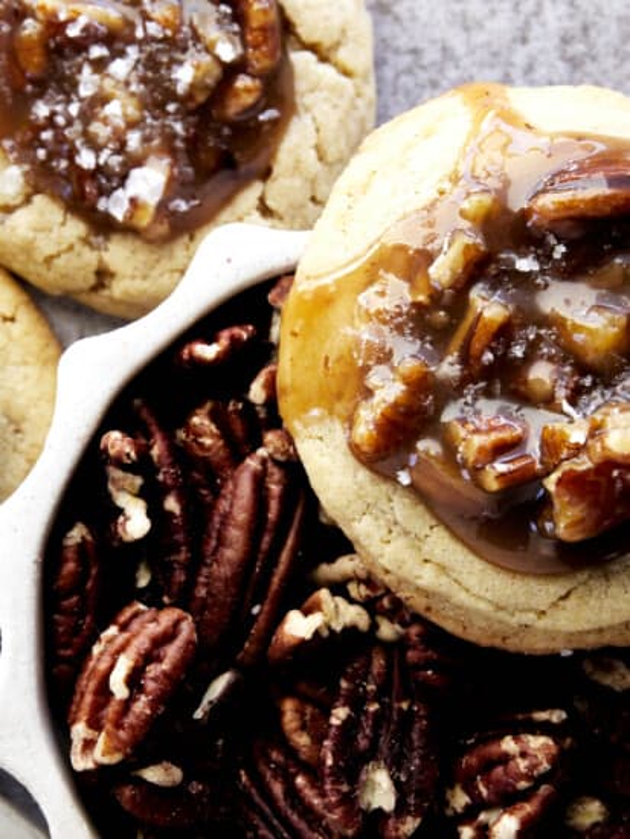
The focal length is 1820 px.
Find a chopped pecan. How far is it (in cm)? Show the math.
Position in the image: (73, 603)
Edges: (64, 693), (81, 522)
Apparent span = √((81 - 64)² + (693 - 522)²) = 172 px
True span ≈ 2.7 cm
Depth = focal length × true span / apparent span = 1820 × 2.7 / 172 = 28.6 cm
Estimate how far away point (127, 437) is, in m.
0.292
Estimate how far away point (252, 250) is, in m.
0.298
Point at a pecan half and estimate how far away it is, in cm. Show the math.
Position in the image: (247, 556)
Edges: (215, 649), (266, 452)
Apparent span = √((266 - 215)² + (649 - 452)²) = 203 px
True span ≈ 3.3 cm
Depth = focal length × true span / apparent span = 1820 × 3.3 / 203 = 29.6 cm
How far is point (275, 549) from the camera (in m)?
0.295
